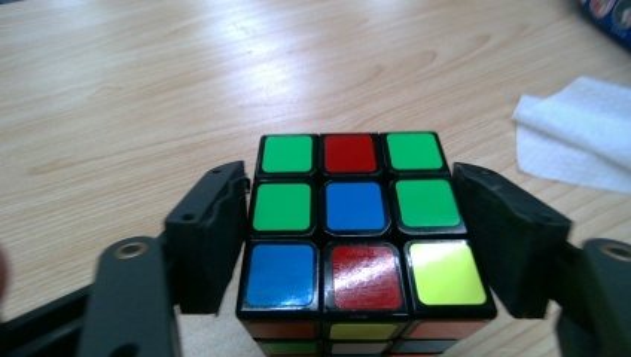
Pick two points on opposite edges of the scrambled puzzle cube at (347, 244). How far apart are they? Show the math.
True size ≈ 5.0 cm
Edges: (246, 244), (469, 244)
Apparent size = 469 − 246 = 223 px
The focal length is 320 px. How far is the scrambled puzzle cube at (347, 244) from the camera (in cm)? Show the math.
Depth = focal length × true size ÷ apparent size = 320 × 5.0 ÷ 223 = 7.2 cm
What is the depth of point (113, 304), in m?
0.051
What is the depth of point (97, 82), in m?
0.219
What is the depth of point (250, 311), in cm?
6.3
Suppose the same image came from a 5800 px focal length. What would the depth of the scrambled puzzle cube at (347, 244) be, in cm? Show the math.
Depth = focal length × true size ÷ apparent size = 5800 × 5.0 ÷ 223 = 130.0 cm
